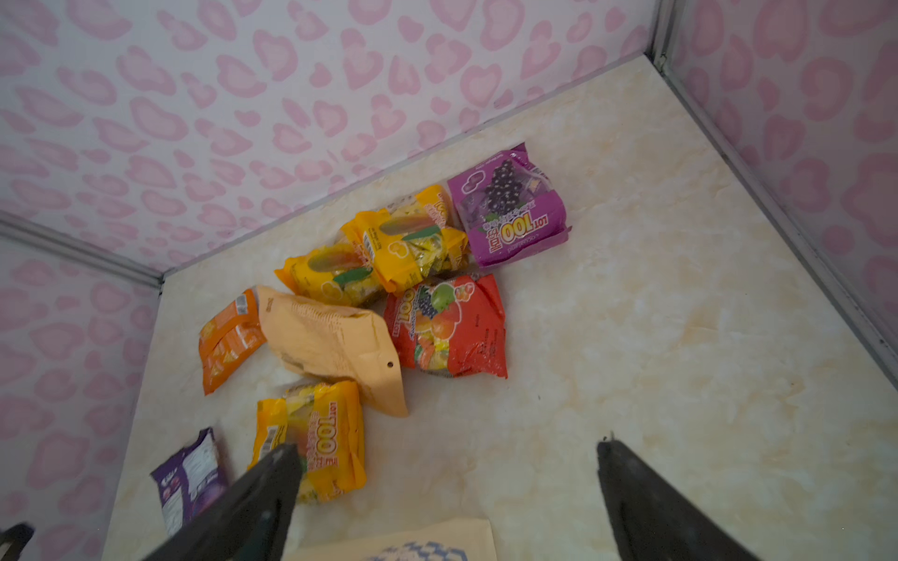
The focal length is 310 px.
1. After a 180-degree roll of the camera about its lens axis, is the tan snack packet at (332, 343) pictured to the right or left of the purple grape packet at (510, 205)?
right
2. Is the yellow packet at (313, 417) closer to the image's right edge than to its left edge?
no
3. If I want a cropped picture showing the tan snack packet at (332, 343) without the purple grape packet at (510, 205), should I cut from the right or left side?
right
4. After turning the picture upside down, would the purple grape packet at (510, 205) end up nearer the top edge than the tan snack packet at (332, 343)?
no
